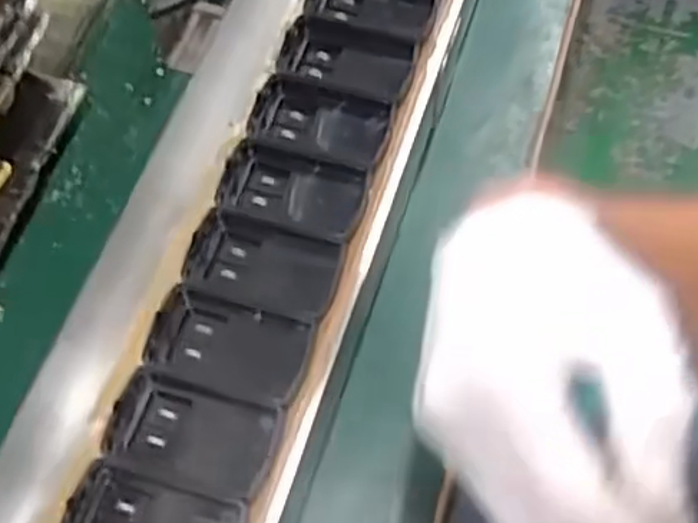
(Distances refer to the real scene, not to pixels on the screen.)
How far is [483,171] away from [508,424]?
263 mm

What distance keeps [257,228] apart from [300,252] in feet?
0.093

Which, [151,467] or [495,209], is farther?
[151,467]

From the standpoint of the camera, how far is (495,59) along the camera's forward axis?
1.680 ft

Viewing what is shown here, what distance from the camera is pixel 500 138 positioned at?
1.599 feet

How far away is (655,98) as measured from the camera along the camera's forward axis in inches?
57.39

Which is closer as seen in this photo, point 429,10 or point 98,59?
point 429,10

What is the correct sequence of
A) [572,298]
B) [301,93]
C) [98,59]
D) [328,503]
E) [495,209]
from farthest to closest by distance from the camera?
[98,59], [301,93], [328,503], [495,209], [572,298]

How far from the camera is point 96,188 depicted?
47.4cm

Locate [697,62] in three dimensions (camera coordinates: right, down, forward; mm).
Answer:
(643, -363, 1497)

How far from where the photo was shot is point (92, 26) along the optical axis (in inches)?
20.67

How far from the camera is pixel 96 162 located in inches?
19.03

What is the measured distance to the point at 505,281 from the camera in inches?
10.59

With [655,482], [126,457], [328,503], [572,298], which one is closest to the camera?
[655,482]

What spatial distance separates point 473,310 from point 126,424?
0.530 ft

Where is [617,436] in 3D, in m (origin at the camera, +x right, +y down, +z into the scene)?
(0.079, 0.052, 0.231)

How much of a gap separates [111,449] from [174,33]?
0.956 feet

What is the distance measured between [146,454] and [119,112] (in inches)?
9.60

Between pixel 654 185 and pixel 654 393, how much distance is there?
1245 mm

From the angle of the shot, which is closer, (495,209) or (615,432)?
(615,432)

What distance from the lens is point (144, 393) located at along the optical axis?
1.131ft

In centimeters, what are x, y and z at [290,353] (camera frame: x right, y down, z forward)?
(-2.6, 4.1, 35.4)

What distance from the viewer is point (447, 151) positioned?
1.585 feet
